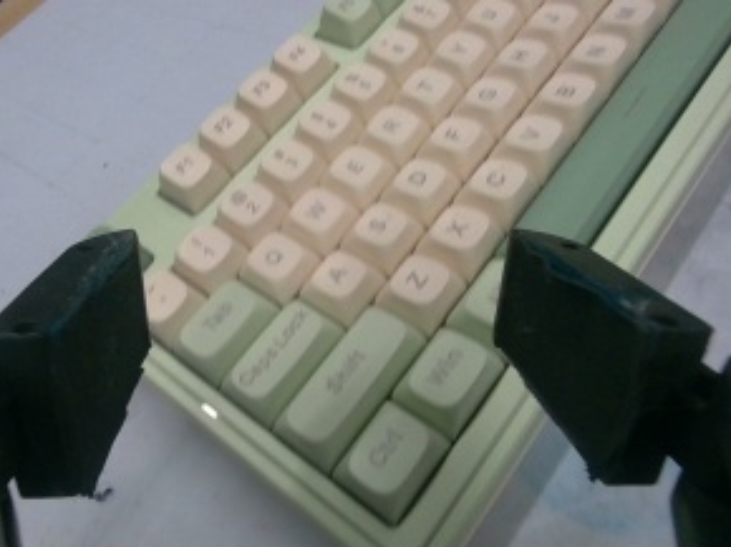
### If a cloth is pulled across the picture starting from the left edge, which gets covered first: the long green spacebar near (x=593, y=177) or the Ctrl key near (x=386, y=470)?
the Ctrl key

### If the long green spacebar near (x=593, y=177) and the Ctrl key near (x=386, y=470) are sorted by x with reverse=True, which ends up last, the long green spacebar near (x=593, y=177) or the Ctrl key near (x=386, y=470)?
the Ctrl key

